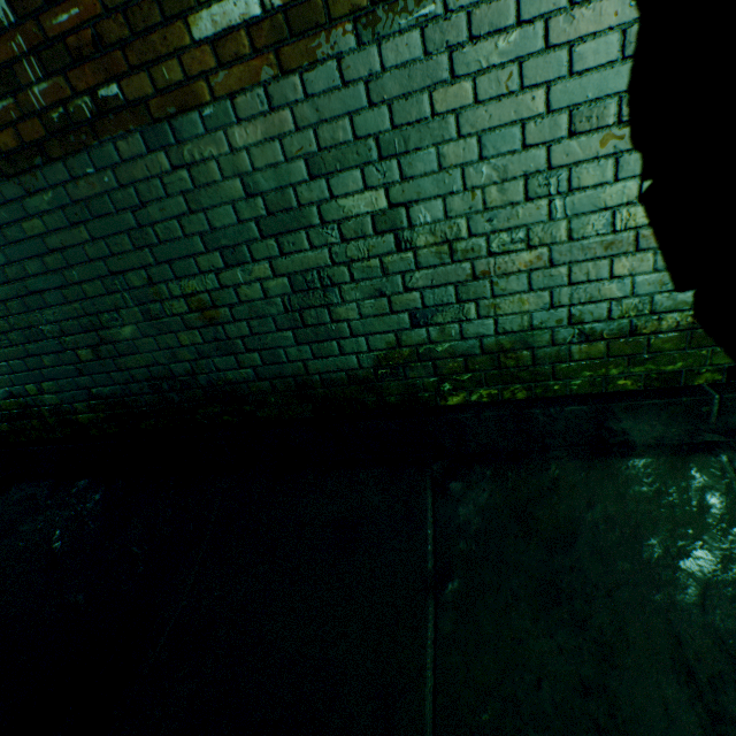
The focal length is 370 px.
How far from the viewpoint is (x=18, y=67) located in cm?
159

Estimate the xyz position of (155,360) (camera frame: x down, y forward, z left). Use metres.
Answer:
(-0.05, 2.23, 1.29)

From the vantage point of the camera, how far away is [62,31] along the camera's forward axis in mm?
1494

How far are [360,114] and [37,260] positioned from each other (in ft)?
6.46

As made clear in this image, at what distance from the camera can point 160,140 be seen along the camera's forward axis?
1633 mm

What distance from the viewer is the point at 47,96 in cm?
163

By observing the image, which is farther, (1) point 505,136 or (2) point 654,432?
(2) point 654,432

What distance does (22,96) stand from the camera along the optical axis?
165cm

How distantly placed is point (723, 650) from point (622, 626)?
0.28 meters

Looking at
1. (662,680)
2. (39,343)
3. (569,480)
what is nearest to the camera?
(662,680)

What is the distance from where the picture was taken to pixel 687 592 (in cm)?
135

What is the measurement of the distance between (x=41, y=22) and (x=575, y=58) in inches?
81.4

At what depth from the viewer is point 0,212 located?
1.96 metres

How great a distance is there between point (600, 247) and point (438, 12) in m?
1.04

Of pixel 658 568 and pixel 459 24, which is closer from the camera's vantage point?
pixel 459 24

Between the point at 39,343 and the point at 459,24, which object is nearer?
the point at 459,24

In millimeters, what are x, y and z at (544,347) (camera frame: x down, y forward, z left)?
(-94, 1725, -827)

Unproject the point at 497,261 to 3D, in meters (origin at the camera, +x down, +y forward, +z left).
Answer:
(-0.46, 1.59, -0.56)

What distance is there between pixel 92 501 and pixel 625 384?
324 cm

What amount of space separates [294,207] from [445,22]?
2.79 feet

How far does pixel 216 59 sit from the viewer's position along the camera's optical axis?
1443mm

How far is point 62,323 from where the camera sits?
2.25m

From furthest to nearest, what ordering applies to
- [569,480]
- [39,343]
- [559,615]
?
[39,343], [569,480], [559,615]
